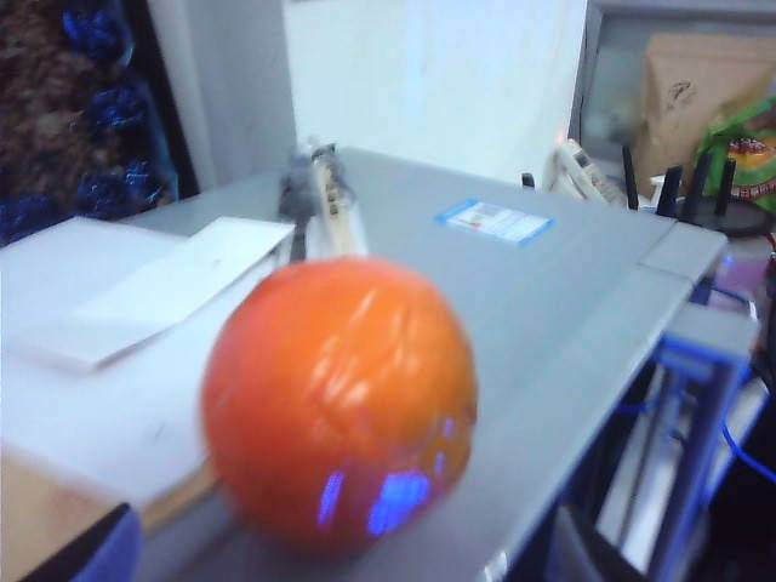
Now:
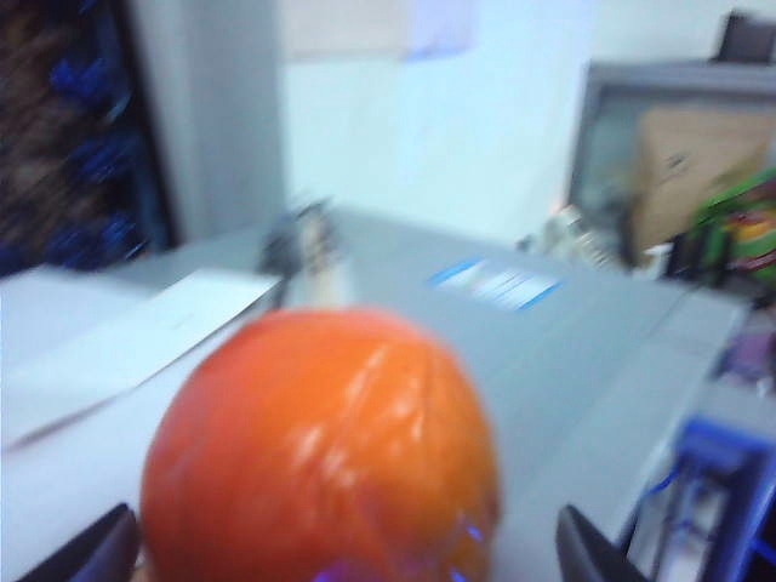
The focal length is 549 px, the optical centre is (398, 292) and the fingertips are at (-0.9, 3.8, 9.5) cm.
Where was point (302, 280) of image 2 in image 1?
[318, 223]
